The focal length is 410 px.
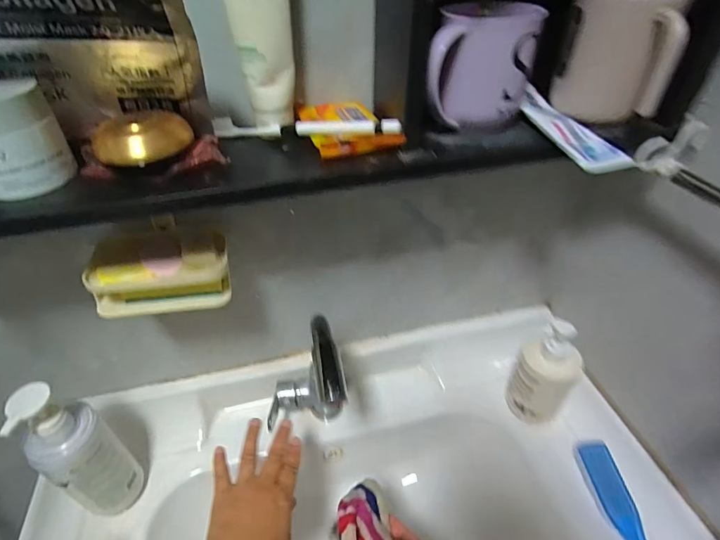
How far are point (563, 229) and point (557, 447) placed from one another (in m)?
0.322

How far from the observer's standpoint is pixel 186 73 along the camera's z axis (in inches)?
13.69

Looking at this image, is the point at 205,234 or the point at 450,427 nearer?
the point at 205,234

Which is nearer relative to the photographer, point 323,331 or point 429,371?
point 323,331

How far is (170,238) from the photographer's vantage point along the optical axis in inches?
18.00

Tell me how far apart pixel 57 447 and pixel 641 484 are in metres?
0.735

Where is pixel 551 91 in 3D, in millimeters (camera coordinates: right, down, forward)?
(191, -178, 422)

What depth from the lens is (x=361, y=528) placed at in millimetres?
421

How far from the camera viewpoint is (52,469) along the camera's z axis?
450 mm

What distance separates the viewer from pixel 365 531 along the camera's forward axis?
41.9 centimetres

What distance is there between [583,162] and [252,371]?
0.540 meters

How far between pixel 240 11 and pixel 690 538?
0.760 metres

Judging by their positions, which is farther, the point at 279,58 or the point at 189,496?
the point at 189,496

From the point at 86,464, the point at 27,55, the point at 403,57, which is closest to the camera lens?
the point at 27,55

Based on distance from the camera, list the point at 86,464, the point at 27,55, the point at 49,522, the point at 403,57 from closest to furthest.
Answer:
the point at 27,55, the point at 403,57, the point at 86,464, the point at 49,522

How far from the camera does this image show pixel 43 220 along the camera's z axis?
1.128 feet

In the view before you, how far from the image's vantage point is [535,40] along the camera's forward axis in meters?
0.341

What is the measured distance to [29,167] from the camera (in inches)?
12.07

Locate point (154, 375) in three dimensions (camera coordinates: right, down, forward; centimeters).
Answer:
(-31.8, 16.4, 62.5)

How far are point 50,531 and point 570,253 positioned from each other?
0.820 m

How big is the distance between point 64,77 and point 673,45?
0.481 meters

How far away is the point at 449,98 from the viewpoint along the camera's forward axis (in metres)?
0.370

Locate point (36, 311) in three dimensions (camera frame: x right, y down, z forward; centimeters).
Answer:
(-38.9, 5.0, 48.0)
